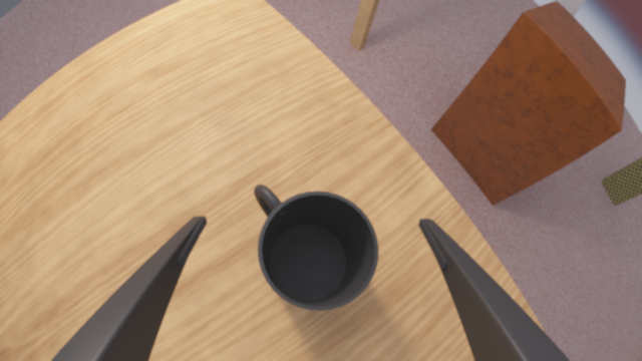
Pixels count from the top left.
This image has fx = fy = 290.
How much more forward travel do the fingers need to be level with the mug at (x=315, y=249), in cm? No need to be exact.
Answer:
Around 13 centimeters.
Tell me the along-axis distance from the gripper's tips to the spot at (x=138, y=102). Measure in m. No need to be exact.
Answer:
Around 0.25 meters.
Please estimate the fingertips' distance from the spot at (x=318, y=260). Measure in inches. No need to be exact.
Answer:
Around 7 inches.
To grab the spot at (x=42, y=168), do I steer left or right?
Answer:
Left.
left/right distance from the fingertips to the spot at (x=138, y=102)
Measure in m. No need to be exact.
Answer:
Left: 0.26 meters.
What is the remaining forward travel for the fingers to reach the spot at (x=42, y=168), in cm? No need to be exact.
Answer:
Around 16 centimeters.
